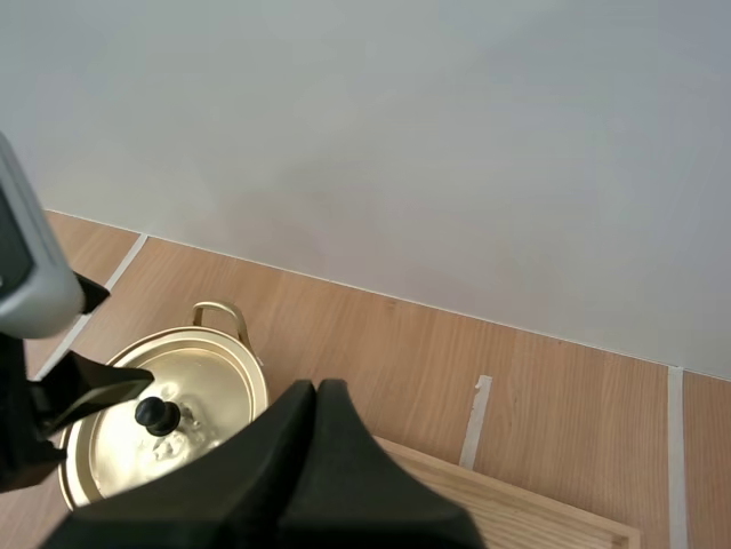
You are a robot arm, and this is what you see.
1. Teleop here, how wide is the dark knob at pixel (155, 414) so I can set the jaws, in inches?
1.3 in.
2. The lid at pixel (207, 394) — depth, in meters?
0.368 m.
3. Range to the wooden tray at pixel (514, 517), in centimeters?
34.9 cm.
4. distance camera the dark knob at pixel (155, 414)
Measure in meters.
0.332 m.
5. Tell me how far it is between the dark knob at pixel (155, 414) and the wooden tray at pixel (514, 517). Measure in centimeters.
29.1 cm.
